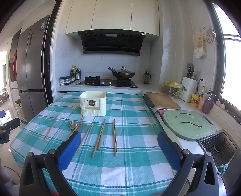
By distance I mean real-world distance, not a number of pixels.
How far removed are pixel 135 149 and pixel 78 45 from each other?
1646mm

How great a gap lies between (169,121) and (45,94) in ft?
4.293

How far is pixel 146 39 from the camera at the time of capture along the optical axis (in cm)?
113.7

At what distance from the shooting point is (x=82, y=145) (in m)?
0.343

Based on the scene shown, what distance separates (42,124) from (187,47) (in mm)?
1455

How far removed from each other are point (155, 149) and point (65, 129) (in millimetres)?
452

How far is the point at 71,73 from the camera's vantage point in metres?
1.251

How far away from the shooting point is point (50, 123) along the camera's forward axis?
43.3 cm

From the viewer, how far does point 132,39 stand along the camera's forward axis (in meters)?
1.043

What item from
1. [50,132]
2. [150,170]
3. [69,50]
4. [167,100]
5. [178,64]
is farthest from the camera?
[69,50]

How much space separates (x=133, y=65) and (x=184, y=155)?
150.7 cm

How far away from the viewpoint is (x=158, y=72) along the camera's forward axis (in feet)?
3.397

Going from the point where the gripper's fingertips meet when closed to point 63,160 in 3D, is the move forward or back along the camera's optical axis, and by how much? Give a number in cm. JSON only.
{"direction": "back", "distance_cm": 6.6}

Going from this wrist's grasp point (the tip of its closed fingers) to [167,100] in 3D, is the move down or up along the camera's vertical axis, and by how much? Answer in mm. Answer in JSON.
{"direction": "up", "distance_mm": 69}

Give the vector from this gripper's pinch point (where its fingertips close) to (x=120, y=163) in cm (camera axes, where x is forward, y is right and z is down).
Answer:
(15.5, 0.5, 17.7)

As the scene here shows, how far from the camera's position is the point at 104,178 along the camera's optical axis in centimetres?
22.1

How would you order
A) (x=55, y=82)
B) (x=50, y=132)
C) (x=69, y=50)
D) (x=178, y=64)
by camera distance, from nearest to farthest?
1. (x=50, y=132)
2. (x=178, y=64)
3. (x=55, y=82)
4. (x=69, y=50)

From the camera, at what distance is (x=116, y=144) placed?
1.218 feet

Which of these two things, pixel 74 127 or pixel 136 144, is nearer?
pixel 136 144

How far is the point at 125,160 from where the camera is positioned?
0.296 metres

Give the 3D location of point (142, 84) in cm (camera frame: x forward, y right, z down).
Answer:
(131.5, 35.5, -30.1)

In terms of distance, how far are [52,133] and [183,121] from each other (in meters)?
0.700

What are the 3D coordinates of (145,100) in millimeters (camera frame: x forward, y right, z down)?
(786, 235, -36)

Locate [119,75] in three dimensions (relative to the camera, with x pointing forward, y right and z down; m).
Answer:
(1.088, 0.012, -0.352)

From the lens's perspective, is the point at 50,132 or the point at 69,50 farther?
the point at 69,50

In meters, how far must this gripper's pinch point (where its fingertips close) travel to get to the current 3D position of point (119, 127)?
0.362
